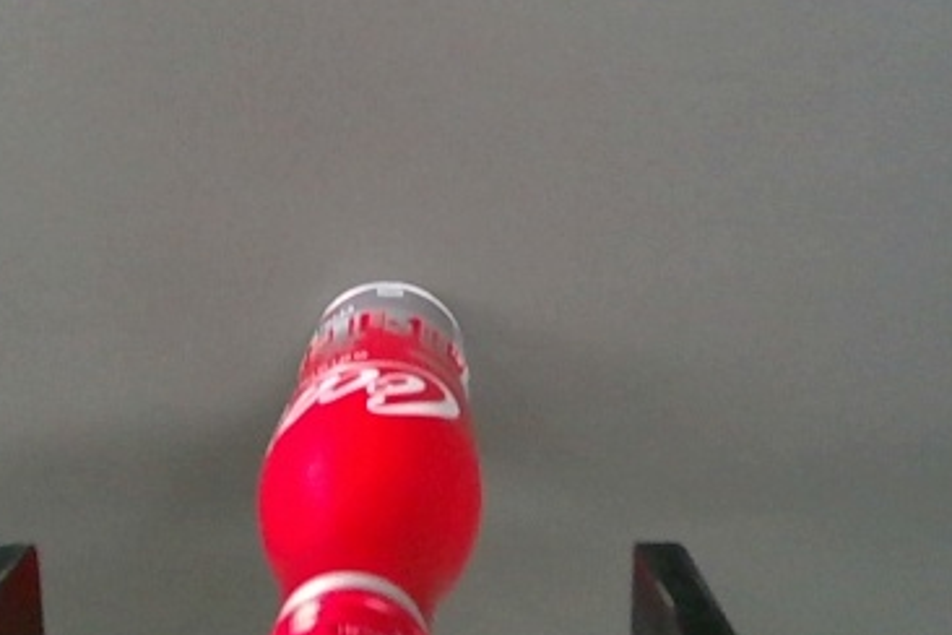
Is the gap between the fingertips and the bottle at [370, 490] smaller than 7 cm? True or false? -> True.
